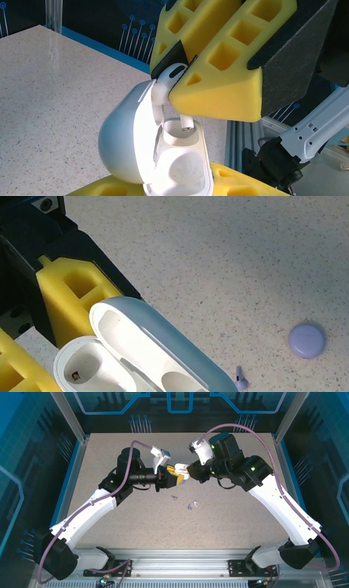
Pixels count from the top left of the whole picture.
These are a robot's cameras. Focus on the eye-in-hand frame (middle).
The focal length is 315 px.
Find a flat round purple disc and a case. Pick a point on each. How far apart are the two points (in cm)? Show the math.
Flat round purple disc: at (305, 340), depth ≈ 42.5 cm
Case: at (101, 382), depth ≈ 10.5 cm
Difference across the image ≈ 17.0 cm
Depth difference = 42.5 - 10.5 = 32.0 cm
Distance = sqrt(difference across the image^2 + depth difference^2) = sqrt(17.0^2 + 32.0^2) = 36.2 cm
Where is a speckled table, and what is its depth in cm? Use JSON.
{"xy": [335, 218], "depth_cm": 52.6}
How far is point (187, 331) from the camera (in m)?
0.473
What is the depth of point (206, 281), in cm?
50.5
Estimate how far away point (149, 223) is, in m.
0.573
